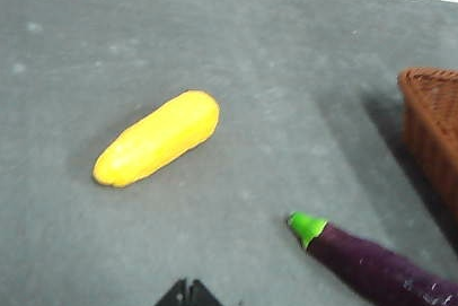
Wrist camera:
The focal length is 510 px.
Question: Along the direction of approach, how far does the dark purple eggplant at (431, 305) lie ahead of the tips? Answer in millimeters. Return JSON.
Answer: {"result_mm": 190}

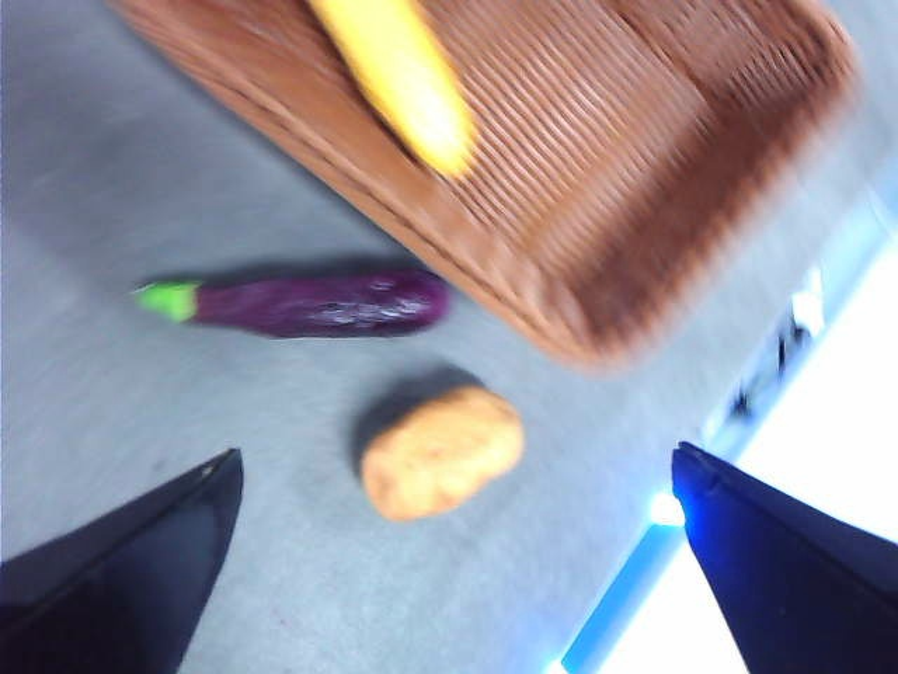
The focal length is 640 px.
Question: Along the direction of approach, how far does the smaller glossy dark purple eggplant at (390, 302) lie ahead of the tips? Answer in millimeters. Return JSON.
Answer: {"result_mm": 225}

